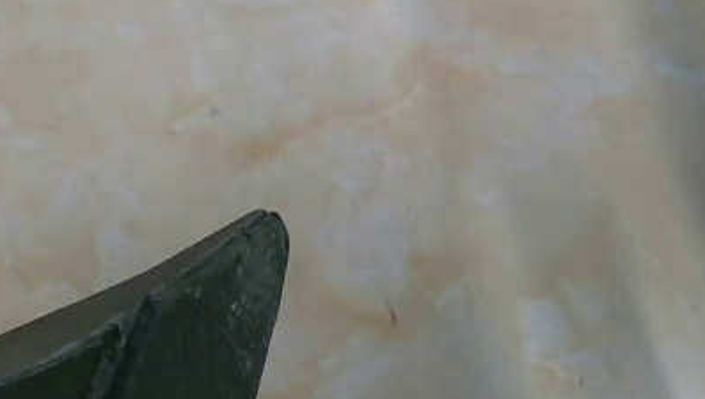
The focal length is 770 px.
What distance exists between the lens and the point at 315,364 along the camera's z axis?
0.21 meters

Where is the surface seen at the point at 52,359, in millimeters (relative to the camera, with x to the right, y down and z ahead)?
(-30, 16, 87)

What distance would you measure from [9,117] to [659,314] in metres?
0.19

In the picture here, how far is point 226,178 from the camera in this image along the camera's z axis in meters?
0.22

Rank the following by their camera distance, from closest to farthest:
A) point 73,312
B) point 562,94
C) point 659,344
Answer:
point 73,312 → point 659,344 → point 562,94

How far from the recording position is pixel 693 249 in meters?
0.20

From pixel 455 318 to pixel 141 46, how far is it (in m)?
0.12

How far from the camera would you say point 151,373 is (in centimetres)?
10.3

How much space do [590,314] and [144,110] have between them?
0.14 m

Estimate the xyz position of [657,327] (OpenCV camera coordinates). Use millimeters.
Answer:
(82, 35, 199)

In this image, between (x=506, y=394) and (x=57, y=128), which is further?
(x=57, y=128)

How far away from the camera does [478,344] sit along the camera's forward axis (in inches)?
7.99

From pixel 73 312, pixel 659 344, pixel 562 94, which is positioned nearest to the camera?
pixel 73 312

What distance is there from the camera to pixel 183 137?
0.745 ft

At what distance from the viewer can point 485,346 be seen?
20.3 centimetres

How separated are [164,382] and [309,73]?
5.38 inches

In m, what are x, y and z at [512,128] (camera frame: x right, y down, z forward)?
(0.046, -0.020, 0.218)

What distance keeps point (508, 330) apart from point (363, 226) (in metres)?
0.05

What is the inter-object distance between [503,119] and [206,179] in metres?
0.09

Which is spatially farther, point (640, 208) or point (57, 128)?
point (57, 128)

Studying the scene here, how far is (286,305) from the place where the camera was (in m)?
0.21

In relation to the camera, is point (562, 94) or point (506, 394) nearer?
point (506, 394)

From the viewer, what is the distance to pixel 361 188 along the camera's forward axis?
218 mm
